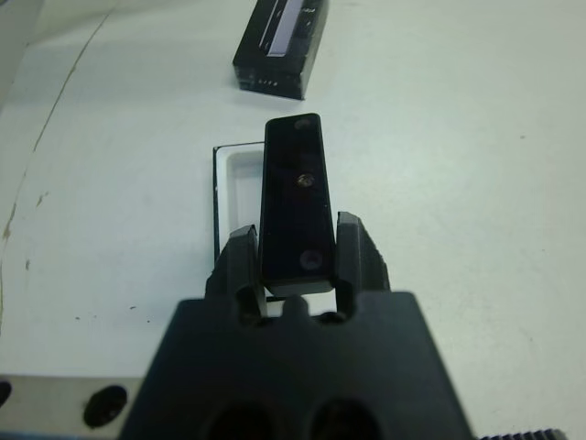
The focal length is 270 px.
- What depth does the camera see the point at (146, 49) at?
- Approx. 23.6 cm
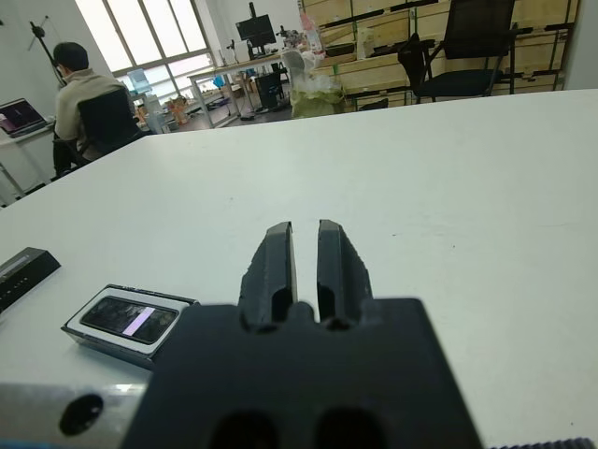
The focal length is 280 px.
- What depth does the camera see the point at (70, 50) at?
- Approx. 180.9 cm
